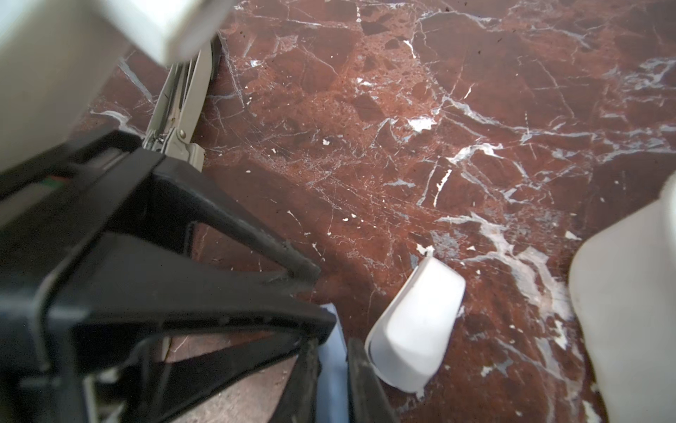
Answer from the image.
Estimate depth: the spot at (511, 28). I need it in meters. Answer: 0.232
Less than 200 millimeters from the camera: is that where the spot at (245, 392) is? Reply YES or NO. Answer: YES
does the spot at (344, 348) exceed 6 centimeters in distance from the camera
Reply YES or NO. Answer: YES
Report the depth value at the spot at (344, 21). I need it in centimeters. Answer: 25.8
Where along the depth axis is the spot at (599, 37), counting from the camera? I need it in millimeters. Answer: 217
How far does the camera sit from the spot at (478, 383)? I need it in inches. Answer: 4.7
